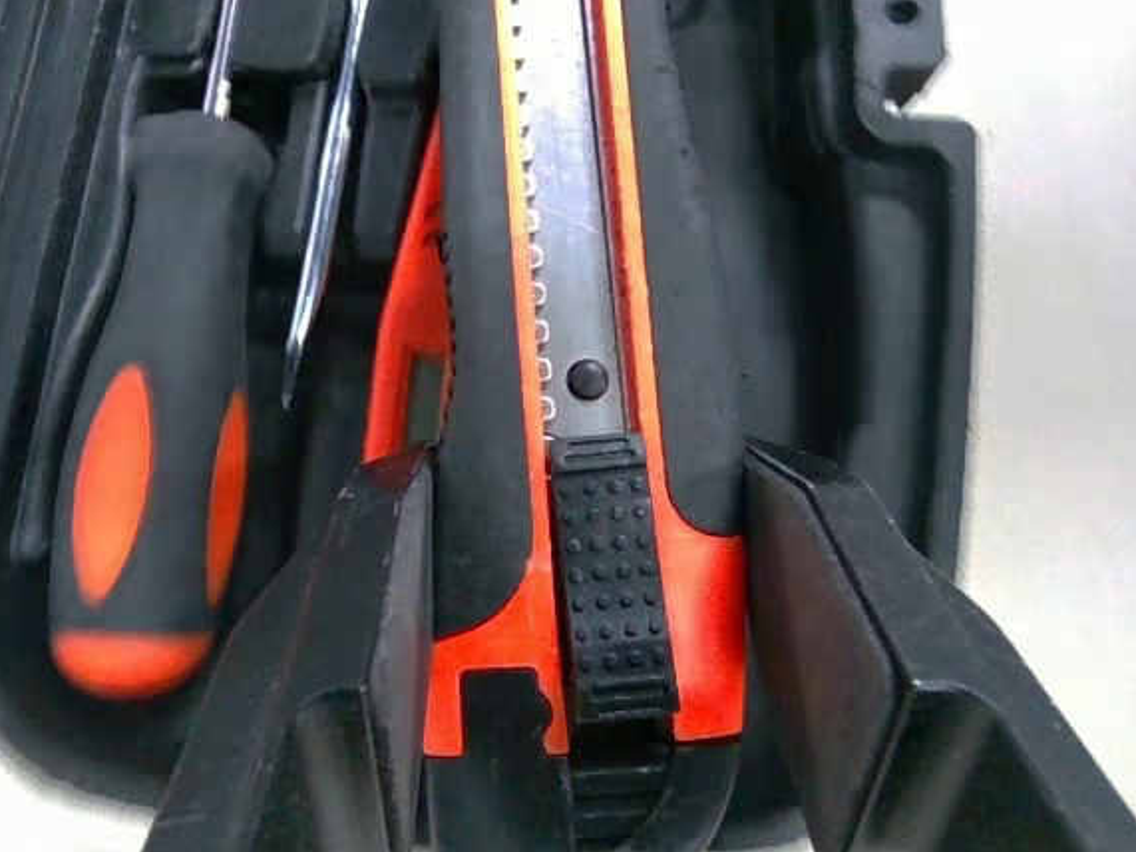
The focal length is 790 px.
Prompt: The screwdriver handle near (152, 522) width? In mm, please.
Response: 23 mm.

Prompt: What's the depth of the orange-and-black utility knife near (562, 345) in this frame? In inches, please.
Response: 4 in.

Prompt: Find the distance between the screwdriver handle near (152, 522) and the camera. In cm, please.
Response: 11 cm.

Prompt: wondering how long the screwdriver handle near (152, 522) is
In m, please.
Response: 0.09 m.

